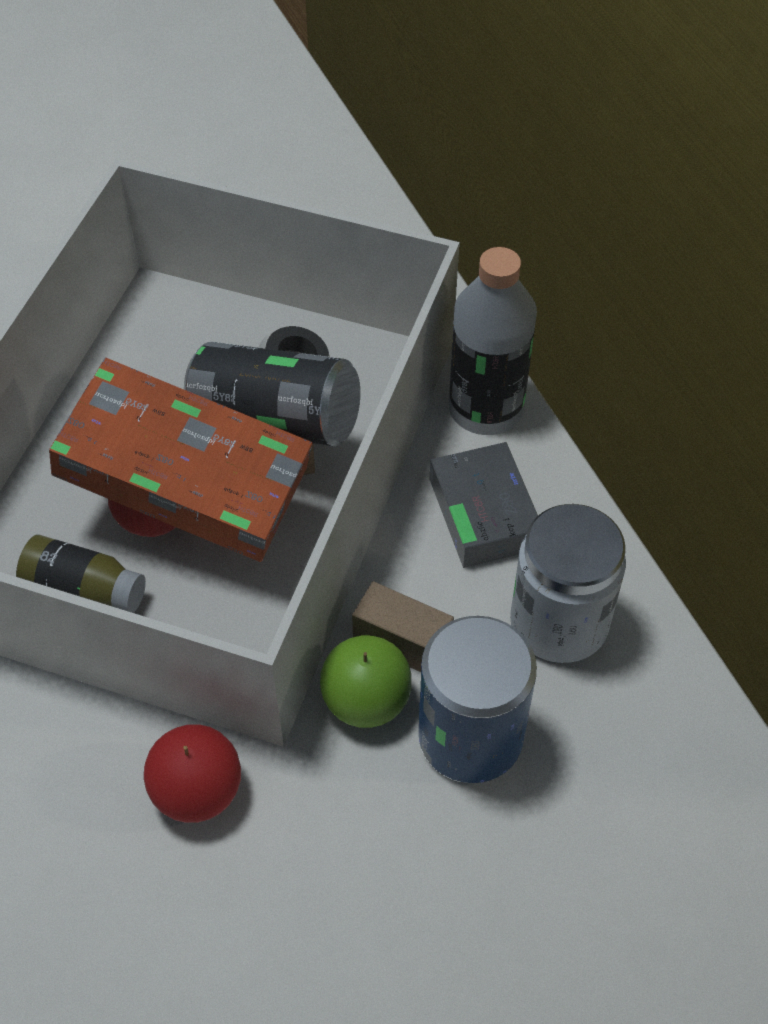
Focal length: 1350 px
<question>depth from camera for the surface at (105,248)
No need to be exact.</question>
<answer>1138 mm</answer>
<question>Give an estimate of the distance between the box seen at (398,621) and the jar seen at (568,582). No need to be exact.</question>
<answer>132 mm</answer>
<question>How far from the camera would you say the jar seen at (568,582) is? No need to be exact.</question>
<answer>902 mm</answer>
<question>From where the camera is, is the surface at (26,463) the more distant one compared to the surface at (433,220)?</question>
<answer>no</answer>
<question>Please tell me the depth of the bottle seen at (492,346) as seen from the camera. No need to be exact.</question>
<answer>1021 mm</answer>
